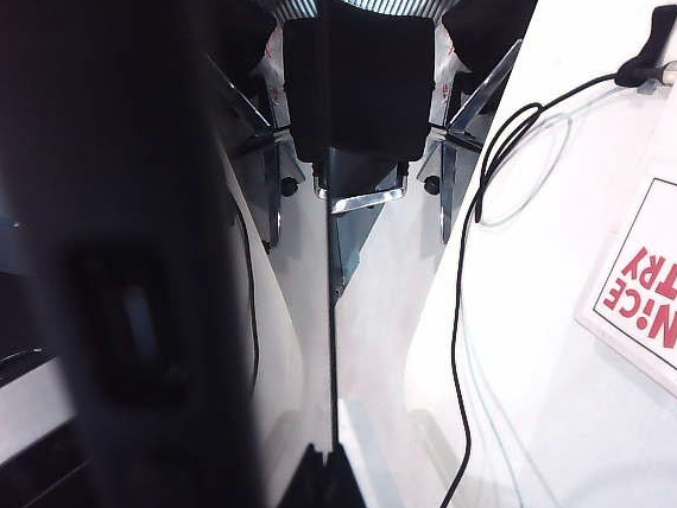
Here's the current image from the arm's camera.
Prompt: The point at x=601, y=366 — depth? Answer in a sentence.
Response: The distance from the camera to the point at x=601, y=366 is 30.6 cm.

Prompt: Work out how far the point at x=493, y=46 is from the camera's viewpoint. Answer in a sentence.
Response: The camera is separated from the point at x=493, y=46 by 168.4 cm.

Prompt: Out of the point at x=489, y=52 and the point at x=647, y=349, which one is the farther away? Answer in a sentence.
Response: For the point at x=489, y=52 versus the point at x=647, y=349, the deeper object is the point at x=489, y=52.

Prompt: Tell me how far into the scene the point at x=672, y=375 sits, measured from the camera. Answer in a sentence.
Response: From the viewpoint of this photo, the point at x=672, y=375 is 24.0 cm away.

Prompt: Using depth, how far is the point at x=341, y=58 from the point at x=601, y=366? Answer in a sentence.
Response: The point at x=341, y=58 and the point at x=601, y=366 are 129.4 cm apart.

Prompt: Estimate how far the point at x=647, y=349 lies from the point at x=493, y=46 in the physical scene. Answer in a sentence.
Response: The real-world distance between the point at x=493, y=46 and the point at x=647, y=349 is approximately 162.2 cm.

